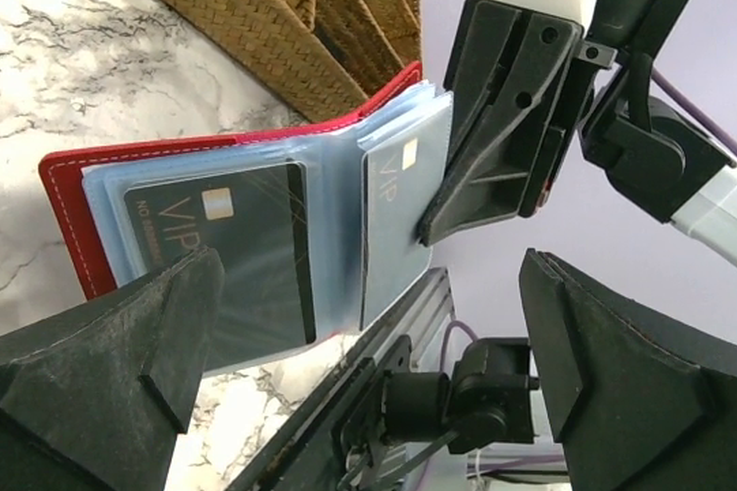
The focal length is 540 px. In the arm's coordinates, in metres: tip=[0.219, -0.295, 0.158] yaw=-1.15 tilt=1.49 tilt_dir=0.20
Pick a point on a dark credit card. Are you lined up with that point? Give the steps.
Dark credit card: at (226, 237)
Where the gripper would land if lowered straight down: (1, 310)
Gap right in the image ≈ 0.000 m
Gap up in the image ≈ 0.015 m
Image right, in the arm's axes = (cos(yaw), sin(yaw)) = (cos(-1.15), sin(-1.15)) = (0.408, -0.913)
Image up, in the arm's axes = (-sin(yaw), cos(yaw)) = (0.913, 0.408)
Move = gap right × image right + gap up × image up = 0.000 × (0.408, -0.913) + 0.015 × (0.913, 0.408) = (0.014, 0.006) m
New position = tip + move = (0.219, -0.295) + (0.014, 0.006) = (0.233, -0.289) m
Distance to move = √(0.014² + 0.006²) = 0.015 m
Lined up (within 0.02 m)? 0.015 < 0.02, so yes
